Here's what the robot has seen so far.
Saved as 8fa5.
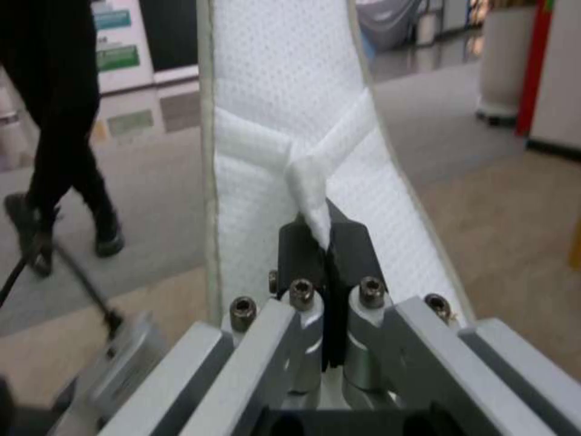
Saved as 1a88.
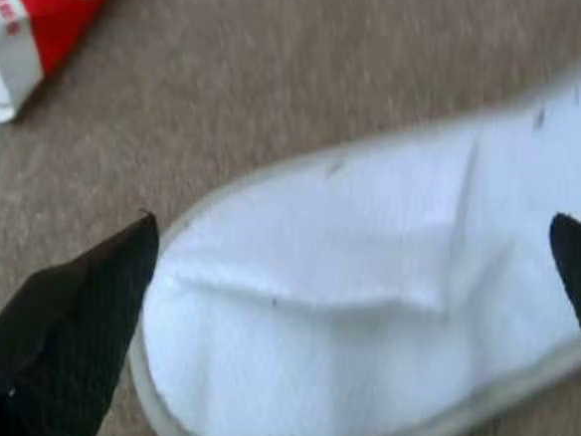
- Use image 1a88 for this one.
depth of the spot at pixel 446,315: 6.4 in
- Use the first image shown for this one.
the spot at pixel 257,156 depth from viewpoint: 6.1 in
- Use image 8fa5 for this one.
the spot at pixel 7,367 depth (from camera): 36.0 in
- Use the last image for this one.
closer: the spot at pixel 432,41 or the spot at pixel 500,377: The spot at pixel 500,377
